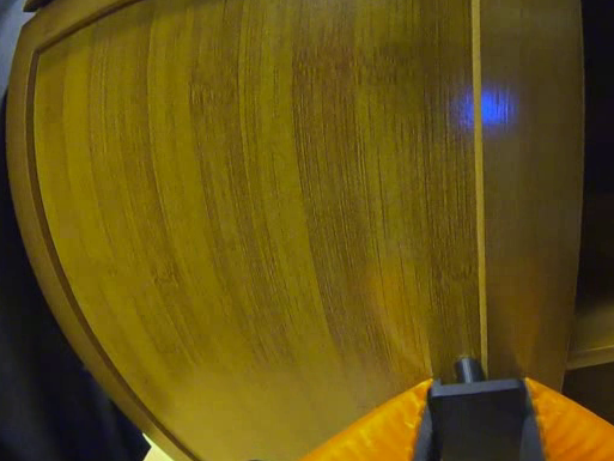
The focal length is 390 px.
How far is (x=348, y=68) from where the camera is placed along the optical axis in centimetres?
10.1

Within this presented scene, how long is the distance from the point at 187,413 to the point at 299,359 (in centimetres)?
10.4

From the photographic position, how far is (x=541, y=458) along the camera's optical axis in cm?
7.2

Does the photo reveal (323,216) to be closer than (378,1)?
No

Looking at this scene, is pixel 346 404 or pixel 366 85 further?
pixel 346 404

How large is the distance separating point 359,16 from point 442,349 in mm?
130

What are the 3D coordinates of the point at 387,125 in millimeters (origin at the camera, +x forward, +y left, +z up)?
(104, -21, 34)

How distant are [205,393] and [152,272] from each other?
75 millimetres

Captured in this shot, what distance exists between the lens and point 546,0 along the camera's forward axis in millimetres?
73

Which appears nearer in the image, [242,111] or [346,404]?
[242,111]

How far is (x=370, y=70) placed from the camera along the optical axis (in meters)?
0.100

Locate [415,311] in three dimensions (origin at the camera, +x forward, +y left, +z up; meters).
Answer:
(0.126, -0.036, -0.032)

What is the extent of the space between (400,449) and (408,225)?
0.254 ft

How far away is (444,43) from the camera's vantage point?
9.0 cm

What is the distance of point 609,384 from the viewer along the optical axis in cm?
34.3

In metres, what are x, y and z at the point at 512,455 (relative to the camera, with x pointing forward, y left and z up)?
(0.107, -0.065, -0.099)

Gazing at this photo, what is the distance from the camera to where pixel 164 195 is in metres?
0.135

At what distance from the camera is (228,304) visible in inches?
5.74

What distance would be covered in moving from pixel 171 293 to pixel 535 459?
14.3 cm

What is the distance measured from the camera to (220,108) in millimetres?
117
